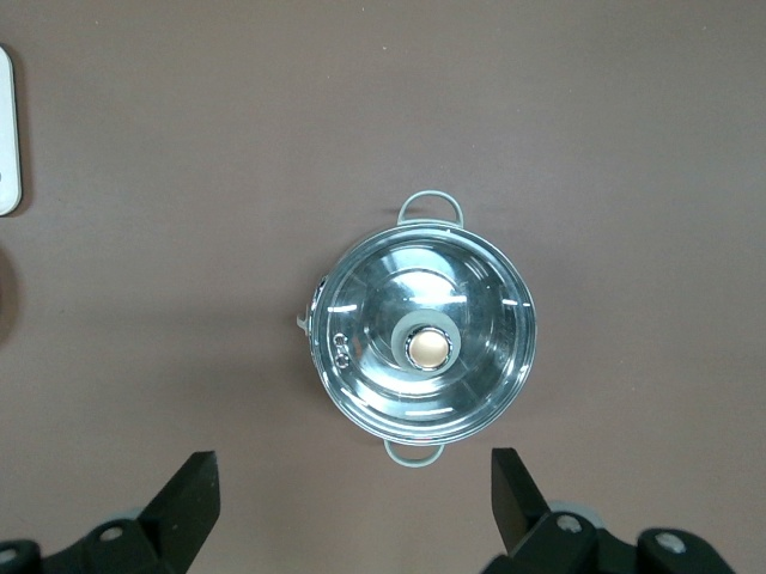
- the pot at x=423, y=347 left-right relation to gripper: Right
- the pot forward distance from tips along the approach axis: 281 mm
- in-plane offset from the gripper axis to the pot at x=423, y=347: Right by 49 mm; down by 29 mm
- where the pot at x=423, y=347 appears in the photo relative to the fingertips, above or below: Above
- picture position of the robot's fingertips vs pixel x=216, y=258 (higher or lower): Lower
